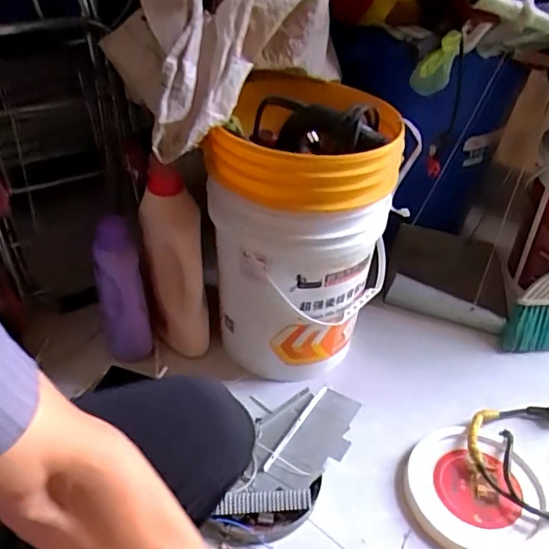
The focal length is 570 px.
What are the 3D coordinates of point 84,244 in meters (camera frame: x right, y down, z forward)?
(-0.344, -0.054, 1.051)

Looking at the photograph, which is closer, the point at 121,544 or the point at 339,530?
the point at 121,544

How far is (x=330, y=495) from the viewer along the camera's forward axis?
87.4 centimetres

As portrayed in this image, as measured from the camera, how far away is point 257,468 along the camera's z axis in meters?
0.89

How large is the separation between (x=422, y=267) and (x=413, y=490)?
0.62 meters

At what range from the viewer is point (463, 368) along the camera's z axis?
113.6 centimetres

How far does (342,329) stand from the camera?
3.363ft

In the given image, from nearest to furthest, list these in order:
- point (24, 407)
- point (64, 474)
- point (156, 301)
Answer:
point (24, 407) → point (64, 474) → point (156, 301)

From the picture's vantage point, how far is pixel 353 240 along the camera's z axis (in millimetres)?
869

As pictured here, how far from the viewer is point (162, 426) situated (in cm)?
53.8

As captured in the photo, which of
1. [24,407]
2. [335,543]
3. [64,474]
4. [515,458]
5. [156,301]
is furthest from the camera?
[156,301]

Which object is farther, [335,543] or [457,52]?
[457,52]

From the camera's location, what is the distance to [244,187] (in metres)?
0.83

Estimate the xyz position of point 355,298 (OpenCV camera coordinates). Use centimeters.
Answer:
(14.0, 4.2, 98.3)

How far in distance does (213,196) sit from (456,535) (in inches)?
24.52

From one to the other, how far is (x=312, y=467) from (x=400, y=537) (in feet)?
0.54

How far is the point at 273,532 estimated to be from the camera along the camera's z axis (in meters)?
0.81

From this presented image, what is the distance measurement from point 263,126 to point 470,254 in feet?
2.14

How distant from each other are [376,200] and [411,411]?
0.49m

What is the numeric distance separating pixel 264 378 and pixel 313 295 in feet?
0.73

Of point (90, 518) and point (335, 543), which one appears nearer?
point (90, 518)

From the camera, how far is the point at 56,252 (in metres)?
1.05

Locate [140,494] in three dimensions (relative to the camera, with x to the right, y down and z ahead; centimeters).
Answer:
(-8.6, 14.1, 36.5)
